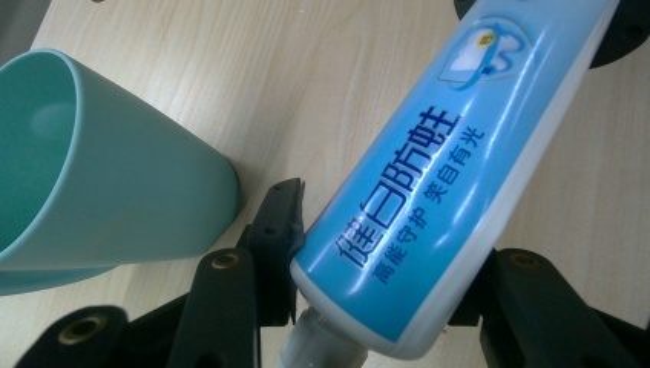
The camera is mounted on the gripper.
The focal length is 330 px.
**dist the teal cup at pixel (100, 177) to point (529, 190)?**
Straight line: 17.4 centimetres.

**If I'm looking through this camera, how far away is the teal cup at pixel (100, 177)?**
It's 11.6 centimetres away.

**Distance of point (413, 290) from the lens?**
It's 6.6 centimetres away.

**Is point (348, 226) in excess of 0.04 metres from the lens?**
yes

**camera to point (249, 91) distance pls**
Somewhere near 22.2 centimetres.

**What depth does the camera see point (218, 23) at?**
Roughly 25.0 centimetres from the viewpoint.

